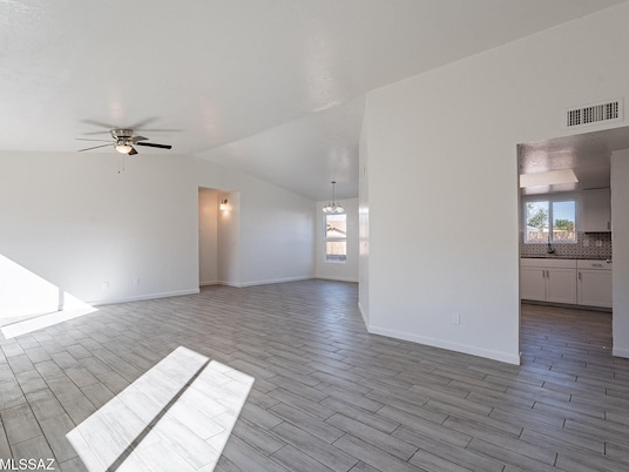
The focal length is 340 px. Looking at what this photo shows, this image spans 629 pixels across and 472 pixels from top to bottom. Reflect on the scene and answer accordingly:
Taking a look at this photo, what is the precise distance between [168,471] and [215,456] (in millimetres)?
243

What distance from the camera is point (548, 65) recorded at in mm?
2985

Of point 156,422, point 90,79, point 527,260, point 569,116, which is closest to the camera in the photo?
point 156,422

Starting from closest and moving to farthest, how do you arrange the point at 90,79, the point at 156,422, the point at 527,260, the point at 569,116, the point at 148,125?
the point at 156,422 < the point at 569,116 < the point at 90,79 < the point at 148,125 < the point at 527,260

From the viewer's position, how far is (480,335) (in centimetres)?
344

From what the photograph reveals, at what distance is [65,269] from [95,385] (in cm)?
418

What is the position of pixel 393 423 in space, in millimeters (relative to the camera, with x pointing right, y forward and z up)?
(529, 2240, -1240)

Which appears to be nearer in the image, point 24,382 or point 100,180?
point 24,382

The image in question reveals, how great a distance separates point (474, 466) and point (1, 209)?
286 inches

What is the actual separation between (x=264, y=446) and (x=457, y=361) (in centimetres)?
215

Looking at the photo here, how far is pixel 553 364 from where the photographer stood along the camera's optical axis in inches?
126

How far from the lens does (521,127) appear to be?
3.16m

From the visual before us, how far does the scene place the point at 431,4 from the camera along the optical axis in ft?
8.25

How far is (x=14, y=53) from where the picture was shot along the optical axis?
115 inches

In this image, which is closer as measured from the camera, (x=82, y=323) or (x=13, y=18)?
(x=13, y=18)

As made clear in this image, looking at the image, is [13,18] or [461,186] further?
[461,186]

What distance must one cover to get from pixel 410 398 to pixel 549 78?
3.03 m

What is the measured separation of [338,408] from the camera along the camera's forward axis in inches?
97.5

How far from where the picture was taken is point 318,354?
3.67 metres

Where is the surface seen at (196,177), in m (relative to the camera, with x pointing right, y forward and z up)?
(-2.68, 7.94, 1.33)

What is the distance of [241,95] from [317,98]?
94 cm

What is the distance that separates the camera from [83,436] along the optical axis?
2208mm

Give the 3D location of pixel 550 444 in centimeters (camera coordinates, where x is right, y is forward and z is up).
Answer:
(140, 196, -123)
